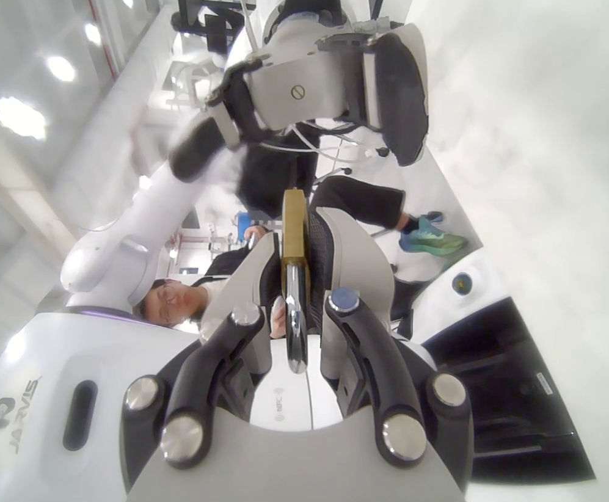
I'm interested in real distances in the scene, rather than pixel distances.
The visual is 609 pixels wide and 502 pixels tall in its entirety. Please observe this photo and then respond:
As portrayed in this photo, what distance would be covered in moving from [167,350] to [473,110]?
459 millimetres

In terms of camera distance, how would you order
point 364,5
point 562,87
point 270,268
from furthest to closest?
1. point 364,5
2. point 562,87
3. point 270,268

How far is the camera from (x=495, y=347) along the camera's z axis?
2.143ft

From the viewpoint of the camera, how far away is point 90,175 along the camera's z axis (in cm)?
342.0

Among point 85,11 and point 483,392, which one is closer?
point 483,392

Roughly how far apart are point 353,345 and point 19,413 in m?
0.396

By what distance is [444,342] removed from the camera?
700mm

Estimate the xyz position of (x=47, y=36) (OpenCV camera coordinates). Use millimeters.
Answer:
(-2795, -2317, 2869)

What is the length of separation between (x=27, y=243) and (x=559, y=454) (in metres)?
3.988

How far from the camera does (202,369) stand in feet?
0.239

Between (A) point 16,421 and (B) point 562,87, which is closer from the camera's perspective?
(B) point 562,87

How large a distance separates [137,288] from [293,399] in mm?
341

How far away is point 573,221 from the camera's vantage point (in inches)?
7.67

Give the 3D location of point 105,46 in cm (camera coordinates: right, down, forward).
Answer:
(-269.9, -276.1, 370.0)

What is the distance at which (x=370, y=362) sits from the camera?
0.242 feet

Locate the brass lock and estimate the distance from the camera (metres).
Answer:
[292,221], 0.119 metres

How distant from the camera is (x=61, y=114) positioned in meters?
3.204

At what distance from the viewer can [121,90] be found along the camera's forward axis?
152.84 inches
